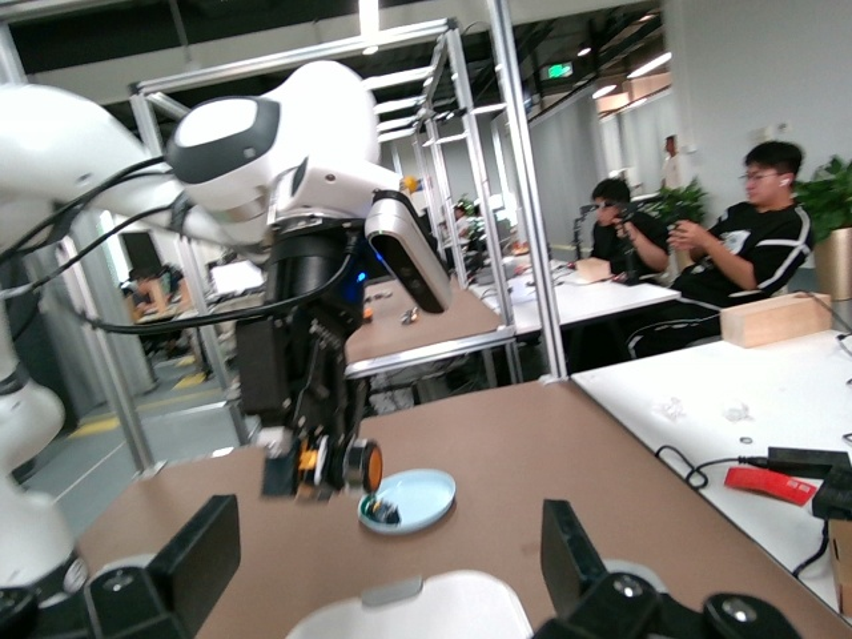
jaw tip to the held switch at x=349, y=467 distance: 0.230 m
